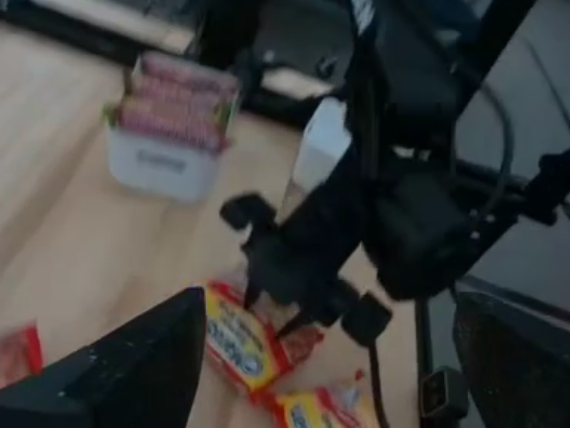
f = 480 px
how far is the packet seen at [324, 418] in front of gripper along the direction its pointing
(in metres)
0.256
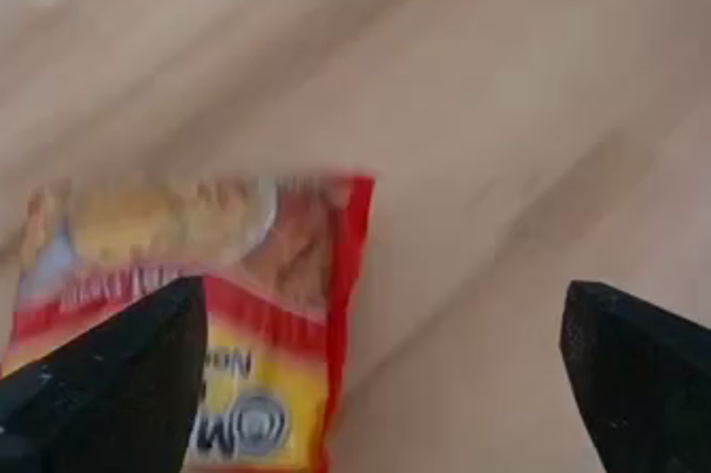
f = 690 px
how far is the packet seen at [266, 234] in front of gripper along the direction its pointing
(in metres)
0.142
